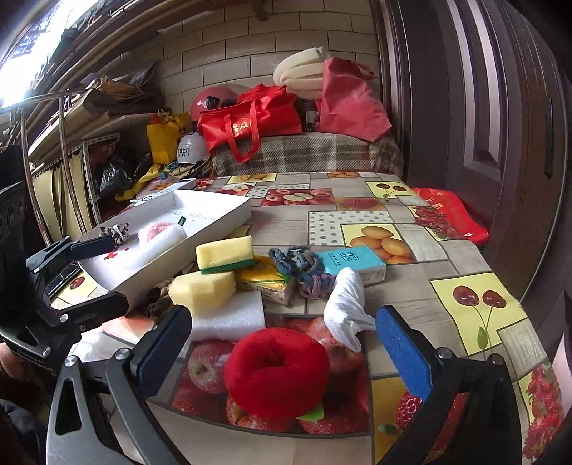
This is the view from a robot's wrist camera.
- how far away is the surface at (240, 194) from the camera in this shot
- 544 millimeters.
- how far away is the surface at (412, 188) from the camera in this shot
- 700 millimeters.
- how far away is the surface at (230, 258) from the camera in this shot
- 210 millimeters.
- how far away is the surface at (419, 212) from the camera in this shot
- 385 millimeters.
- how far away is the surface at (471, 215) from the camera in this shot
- 521 millimeters.
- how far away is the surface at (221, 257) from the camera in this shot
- 210 millimeters.
